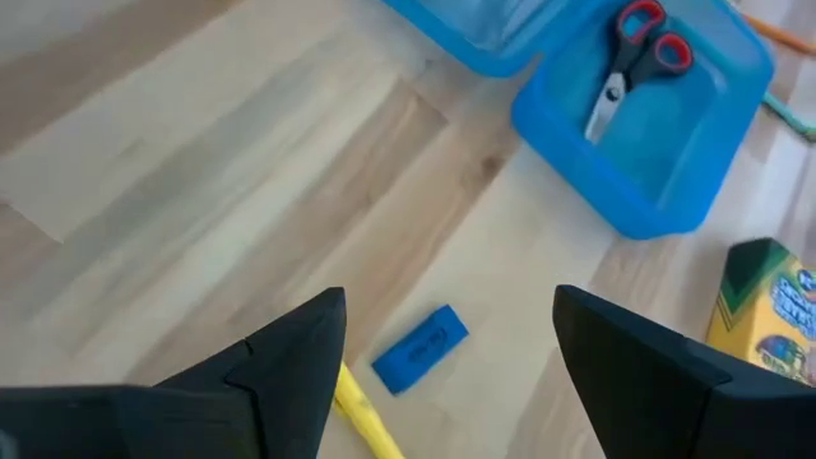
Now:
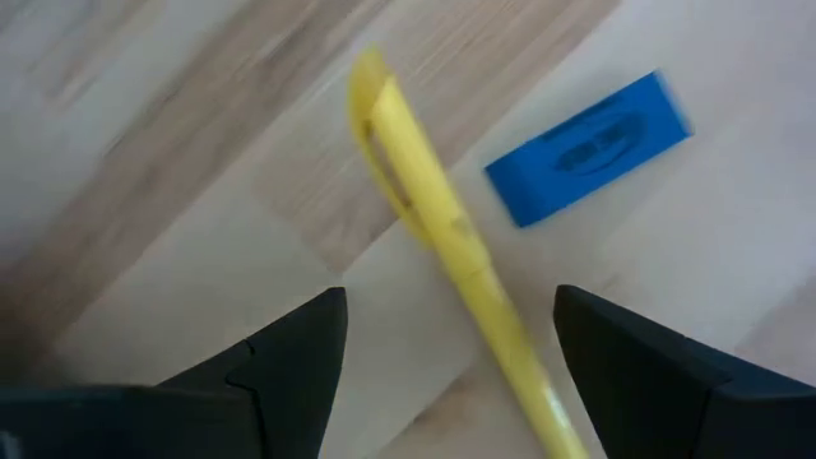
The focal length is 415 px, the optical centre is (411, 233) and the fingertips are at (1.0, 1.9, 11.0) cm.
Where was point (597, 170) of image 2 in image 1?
[428, 358]
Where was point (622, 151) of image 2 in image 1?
[438, 347]
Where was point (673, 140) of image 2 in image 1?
[460, 339]
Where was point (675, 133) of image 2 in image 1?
[460, 336]
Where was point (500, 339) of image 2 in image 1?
out of view
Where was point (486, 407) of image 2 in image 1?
out of view
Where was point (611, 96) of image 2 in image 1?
[428, 317]
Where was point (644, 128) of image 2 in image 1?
[446, 334]
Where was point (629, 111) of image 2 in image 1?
[438, 327]
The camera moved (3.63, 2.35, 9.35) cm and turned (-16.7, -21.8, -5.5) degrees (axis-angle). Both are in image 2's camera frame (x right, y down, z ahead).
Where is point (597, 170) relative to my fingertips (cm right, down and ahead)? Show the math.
Same point in image 1: (428, 358)
Lens distortion: small
Corrected for the turn = (428, 358) rotated by (16.7, 21.8, 5.5) degrees = (586, 246)
Parallax in y = 246 - 170 = 76 px
Pixels from centre = 246 - 233 = 13 px
Depth = (focal length * move down - pixels from centre * move ahead) / parallax = (415 * 2.35 - 13 * 9.35) / 76 = (975.25 - 121.55) / 76 = 853.7 / 76 = 11.2 cm
Right of the camera = (x - centre x) * depth / focal length = (597 - 411) * 11.2 / 415 = 5.0 cm
Down from the camera = (y - centre y) * depth / focal length = (170 - 233) * 11.2 / 415 = -1.7 cm
From the fingertips = (right, down, depth) - fingertips = (5.0, -1.7, 11.2) - (1.0, 1.9, 11.0) = (4.0, -3.6, 0.2) cm
If I closed now, would that point be between the fingertips? no
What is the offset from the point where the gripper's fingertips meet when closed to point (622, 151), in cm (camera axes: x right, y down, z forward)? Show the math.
Same point in image 1: (438, 347)
Lens distortion: small
Corrected for the turn = (438, 347) rotated by (16.7, 21.8, 5.5) degrees = (599, 237)
Parallax in y = 237 - 151 = 86 px
Pixels from centre = 237 - 233 = 4 px
Depth = (focal length * move down - pixels from centre * move ahead) / parallax = (415 * 2.35 - 4 * 9.35) / 86 = (975.25 - 37.4) / 86 = 937.85 / 86 = 10.9 cm
Right of the camera = (x - centre x) * depth / focal length = (622 - 411) * 10.9 / 415 = 5.5 cm
Down from the camera = (y - centre y) * depth / focal length = (151 - 233) * 10.9 / 415 = -2.2 cm
From the fingertips = (right, down, depth) - fingertips = (5.5, -2.2, 10.9) - (1.0, 1.9, 11.0) = (4.5, -4.1, -0.1) cm
If I closed now, would that point be between the fingertips? no
